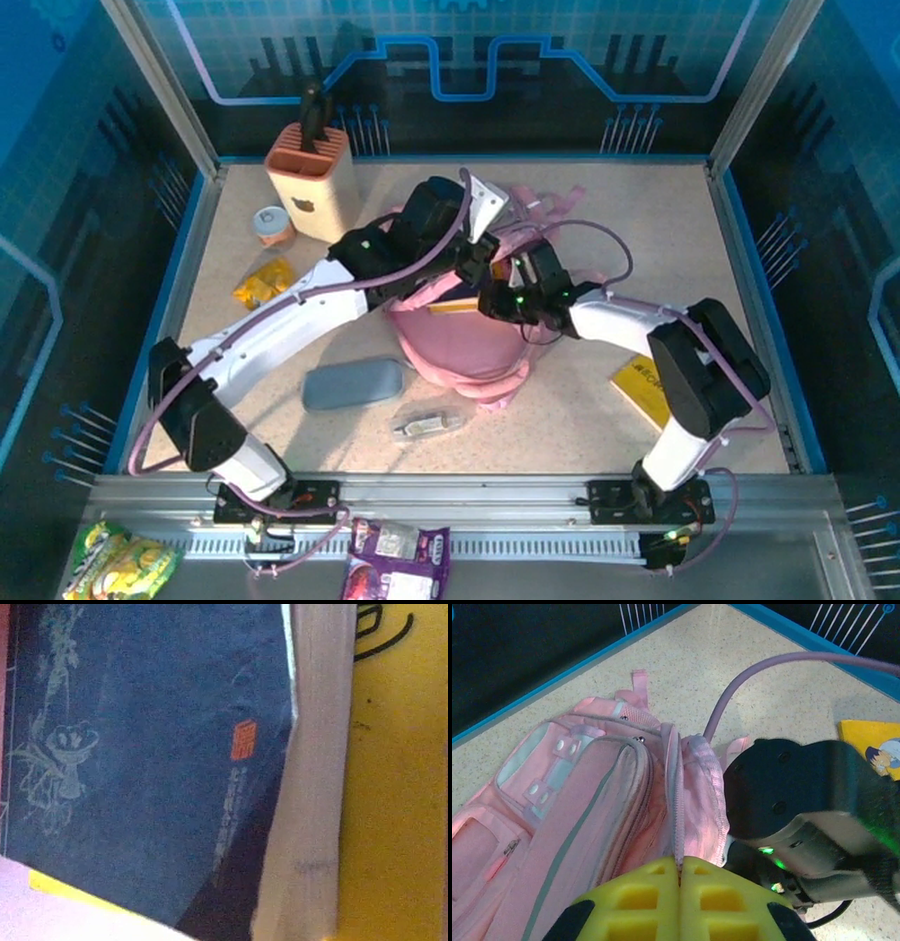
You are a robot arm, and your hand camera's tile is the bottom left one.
Query: What's the range from the camera to the dark blue book near (145, 732)? Answer in centimeters.
Result: 10.1 centimetres
Query: How far apart are the yellow book near (405, 753) and the point at (334, 793) in real space, point to point? Answer in centimeters.
Result: 1.7 centimetres
Query: how far between the dark blue book near (145, 732) and the point at (151, 713)
Answer in centimeters.
Result: 0.4 centimetres
